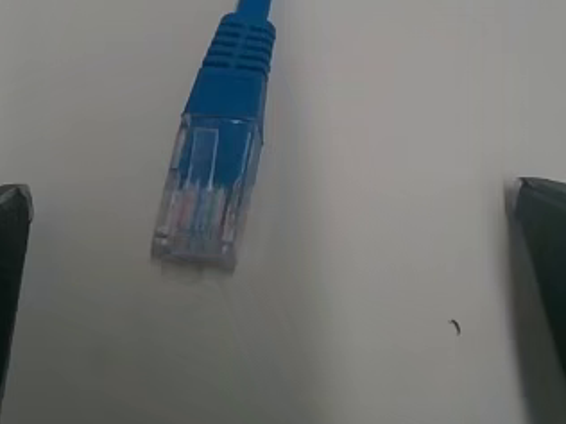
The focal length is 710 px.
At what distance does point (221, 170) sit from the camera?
10.4 centimetres

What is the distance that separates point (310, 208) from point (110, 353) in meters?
0.036

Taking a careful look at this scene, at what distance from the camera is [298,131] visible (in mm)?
113

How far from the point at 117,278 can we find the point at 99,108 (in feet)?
0.097

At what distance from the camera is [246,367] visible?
0.099 m

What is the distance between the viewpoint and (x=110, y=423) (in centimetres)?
9.5

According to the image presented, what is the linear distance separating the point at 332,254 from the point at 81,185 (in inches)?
1.57

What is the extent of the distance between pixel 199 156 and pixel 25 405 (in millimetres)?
42

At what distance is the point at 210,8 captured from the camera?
12.1 centimetres

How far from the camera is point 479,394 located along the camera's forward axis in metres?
0.100

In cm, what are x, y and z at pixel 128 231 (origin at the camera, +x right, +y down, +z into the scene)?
(-2.3, 0.3, 10.5)

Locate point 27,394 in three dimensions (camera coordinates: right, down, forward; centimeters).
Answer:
(-3.5, 2.5, 9.6)

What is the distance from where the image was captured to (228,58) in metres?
0.110

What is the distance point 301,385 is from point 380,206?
0.096ft

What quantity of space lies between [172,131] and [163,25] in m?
0.022

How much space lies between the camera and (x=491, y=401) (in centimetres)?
10.0

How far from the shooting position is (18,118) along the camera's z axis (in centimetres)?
11.3

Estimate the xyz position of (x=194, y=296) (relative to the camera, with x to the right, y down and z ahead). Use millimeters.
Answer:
(-13, 12, 103)
